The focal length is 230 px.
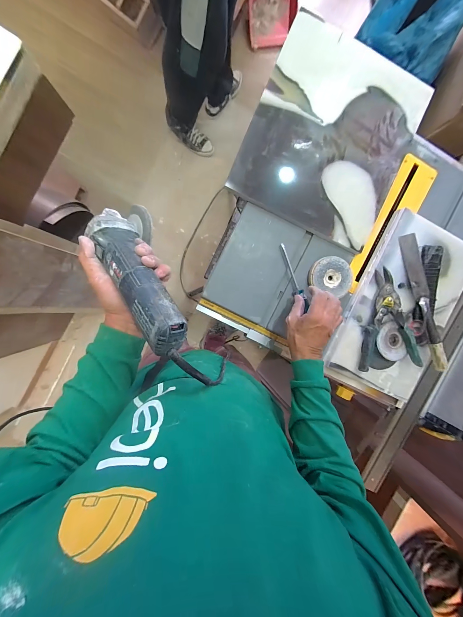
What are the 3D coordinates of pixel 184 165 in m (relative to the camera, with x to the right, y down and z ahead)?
(-0.271, -0.819, 1.343)

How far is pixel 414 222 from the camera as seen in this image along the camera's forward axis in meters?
0.535

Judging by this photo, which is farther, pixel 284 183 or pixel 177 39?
pixel 177 39

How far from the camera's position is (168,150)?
1.377 metres

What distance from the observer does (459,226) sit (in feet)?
1.921

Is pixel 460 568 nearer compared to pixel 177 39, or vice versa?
pixel 460 568

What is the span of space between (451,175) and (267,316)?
1.926 feet

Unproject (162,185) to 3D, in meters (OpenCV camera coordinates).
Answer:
(-0.397, -0.707, 1.343)

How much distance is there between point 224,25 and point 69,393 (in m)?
1.174

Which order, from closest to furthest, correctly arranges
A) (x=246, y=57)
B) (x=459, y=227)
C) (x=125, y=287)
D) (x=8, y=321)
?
(x=125, y=287) < (x=459, y=227) < (x=8, y=321) < (x=246, y=57)

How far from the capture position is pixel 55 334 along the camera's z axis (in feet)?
3.905

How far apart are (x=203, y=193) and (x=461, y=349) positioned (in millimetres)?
1303

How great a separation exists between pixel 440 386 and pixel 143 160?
167.8 centimetres

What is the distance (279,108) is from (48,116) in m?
0.646

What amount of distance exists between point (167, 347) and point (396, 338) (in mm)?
532

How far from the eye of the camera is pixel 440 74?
36.70 inches

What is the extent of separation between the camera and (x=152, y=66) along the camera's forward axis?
4.258 ft

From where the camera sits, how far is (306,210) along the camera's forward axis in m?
0.545

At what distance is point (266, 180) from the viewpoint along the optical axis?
1.730 feet

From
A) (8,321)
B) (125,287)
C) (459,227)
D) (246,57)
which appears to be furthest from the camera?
(246,57)

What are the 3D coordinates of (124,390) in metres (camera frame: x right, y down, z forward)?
(-0.167, 0.129, 0.368)

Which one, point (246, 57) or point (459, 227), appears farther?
point (246, 57)

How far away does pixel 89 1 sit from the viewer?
1.187 meters
